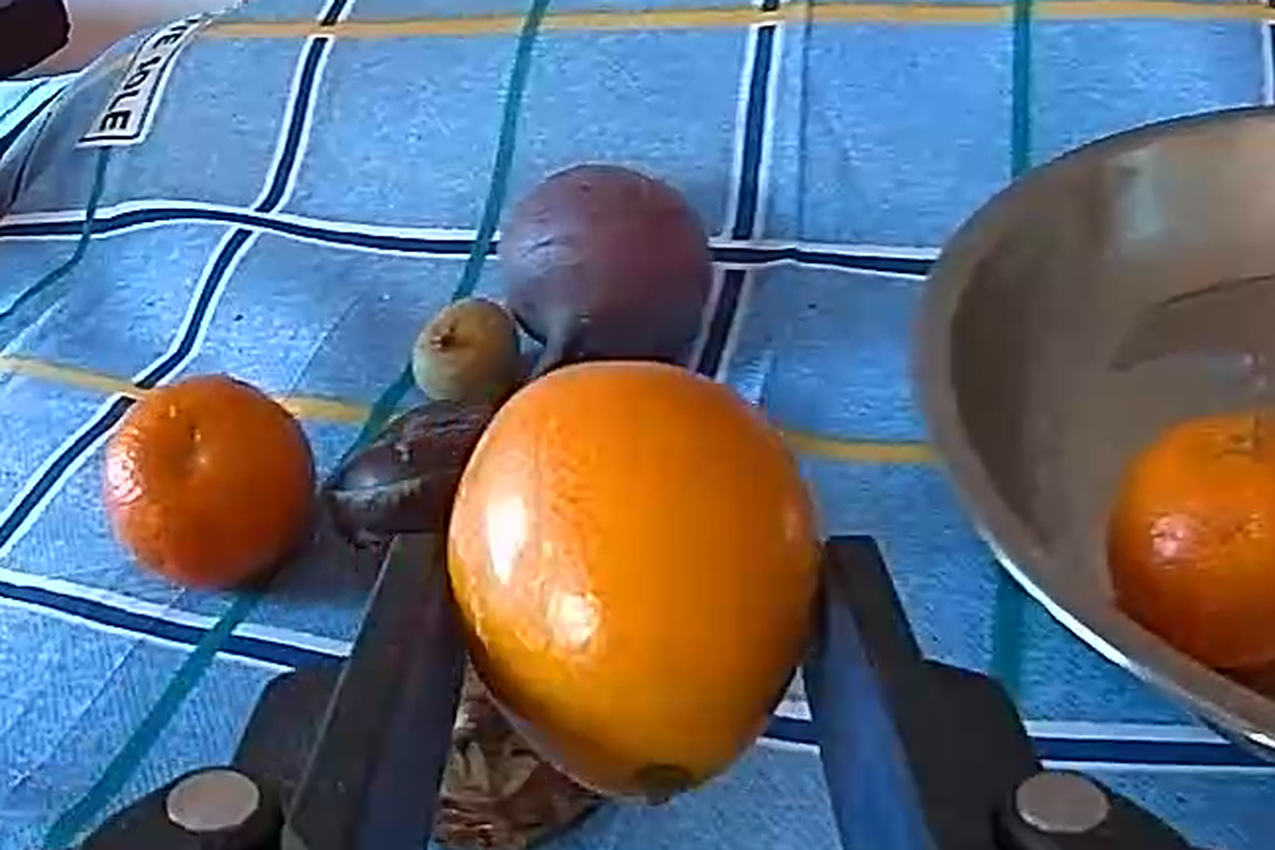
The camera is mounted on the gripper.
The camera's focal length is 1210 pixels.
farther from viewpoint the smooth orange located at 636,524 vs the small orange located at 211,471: The small orange.
